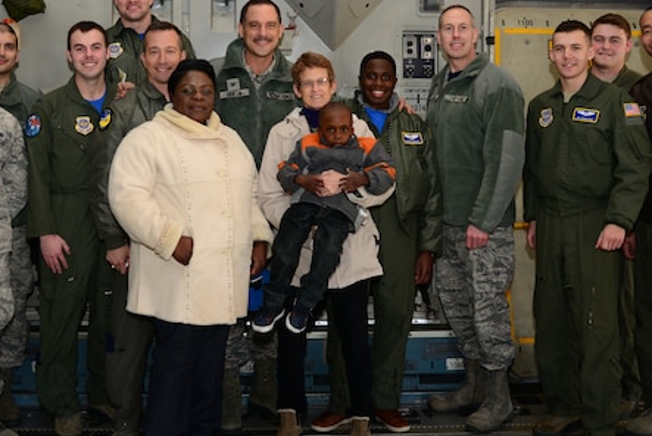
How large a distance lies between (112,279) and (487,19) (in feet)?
9.15

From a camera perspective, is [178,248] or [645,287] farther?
[645,287]

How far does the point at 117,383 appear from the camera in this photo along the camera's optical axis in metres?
3.64

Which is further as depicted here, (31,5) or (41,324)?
(31,5)

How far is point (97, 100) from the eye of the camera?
3.87m

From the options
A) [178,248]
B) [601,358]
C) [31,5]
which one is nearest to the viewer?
[178,248]

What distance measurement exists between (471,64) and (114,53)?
1.87 meters

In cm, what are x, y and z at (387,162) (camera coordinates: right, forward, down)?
(27, 353, -25)

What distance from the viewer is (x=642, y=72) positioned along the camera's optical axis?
18.6 ft

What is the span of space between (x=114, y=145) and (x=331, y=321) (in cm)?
134

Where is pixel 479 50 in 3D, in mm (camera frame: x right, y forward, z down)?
(939, 4883, -1029)

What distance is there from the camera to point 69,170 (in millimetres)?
3794

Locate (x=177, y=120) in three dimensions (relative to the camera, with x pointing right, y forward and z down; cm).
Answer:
(-62, 326, -41)

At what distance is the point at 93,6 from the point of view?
474cm

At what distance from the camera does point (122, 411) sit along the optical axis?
370 cm

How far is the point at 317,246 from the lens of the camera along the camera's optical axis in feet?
11.5

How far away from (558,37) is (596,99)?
13.9 inches

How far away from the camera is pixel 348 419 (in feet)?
13.5

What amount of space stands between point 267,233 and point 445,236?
1.14 meters

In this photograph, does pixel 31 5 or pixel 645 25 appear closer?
pixel 645 25

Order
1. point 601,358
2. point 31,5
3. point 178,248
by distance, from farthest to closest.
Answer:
point 31,5 > point 601,358 > point 178,248

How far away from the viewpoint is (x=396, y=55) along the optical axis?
4.95 meters

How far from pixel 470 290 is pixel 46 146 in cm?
227
